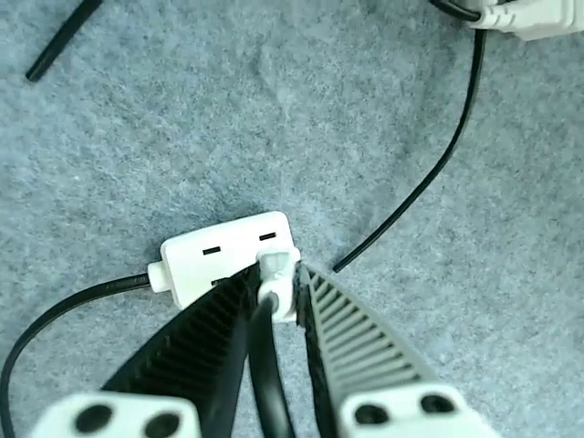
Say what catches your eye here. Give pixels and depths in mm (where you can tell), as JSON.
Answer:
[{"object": "white rectangular outlet socket", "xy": [223, 254], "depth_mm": 153}, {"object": "small white plastic two-prong plug", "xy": [275, 271]}]

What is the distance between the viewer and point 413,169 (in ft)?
0.626

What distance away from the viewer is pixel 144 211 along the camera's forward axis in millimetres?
161

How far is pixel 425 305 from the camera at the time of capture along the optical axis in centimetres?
21.7

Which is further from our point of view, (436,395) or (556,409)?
(556,409)

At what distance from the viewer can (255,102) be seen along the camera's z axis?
161 millimetres

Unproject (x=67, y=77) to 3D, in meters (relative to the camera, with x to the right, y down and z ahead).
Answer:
(-0.077, -0.048, 0.141)

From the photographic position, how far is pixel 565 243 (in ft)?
0.769

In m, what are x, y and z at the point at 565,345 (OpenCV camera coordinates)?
(0.174, 0.081, 0.264)

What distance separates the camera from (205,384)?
84 millimetres

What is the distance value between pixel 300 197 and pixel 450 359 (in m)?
0.137

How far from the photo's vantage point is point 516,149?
205 millimetres

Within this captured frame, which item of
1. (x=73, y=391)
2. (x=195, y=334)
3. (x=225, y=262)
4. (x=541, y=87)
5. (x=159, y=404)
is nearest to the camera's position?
(x=159, y=404)

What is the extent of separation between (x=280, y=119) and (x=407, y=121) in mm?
58

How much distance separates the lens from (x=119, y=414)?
71 millimetres

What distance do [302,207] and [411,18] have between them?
0.090 m

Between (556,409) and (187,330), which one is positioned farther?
(556,409)

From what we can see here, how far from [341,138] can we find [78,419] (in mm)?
138
